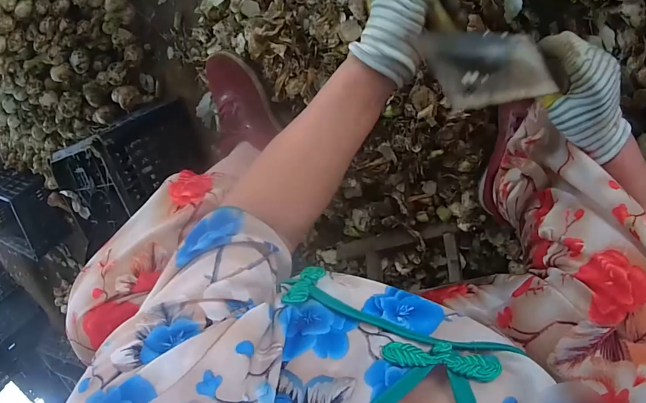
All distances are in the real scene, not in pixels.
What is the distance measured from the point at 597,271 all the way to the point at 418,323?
0.396ft

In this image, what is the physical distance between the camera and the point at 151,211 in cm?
43.7

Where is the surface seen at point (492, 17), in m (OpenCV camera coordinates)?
(0.240, -0.241, 0.422)

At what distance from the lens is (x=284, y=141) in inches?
12.11

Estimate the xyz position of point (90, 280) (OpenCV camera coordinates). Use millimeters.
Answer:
(-245, 95, 336)

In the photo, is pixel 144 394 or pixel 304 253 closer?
pixel 144 394

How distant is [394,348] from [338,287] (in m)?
0.07

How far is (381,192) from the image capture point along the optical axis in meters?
0.63

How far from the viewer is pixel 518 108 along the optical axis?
45.4 centimetres

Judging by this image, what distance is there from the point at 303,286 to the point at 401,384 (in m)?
0.10

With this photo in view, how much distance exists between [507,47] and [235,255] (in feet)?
0.83

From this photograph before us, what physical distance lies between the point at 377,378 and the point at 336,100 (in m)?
0.21

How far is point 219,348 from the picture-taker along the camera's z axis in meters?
0.18

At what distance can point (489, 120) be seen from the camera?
51.4cm

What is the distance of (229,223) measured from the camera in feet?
0.95

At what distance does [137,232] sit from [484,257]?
558mm

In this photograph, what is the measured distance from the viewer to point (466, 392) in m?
0.17

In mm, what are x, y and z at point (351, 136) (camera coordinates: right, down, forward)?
(25, -56, 317)

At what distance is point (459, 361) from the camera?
0.19 metres
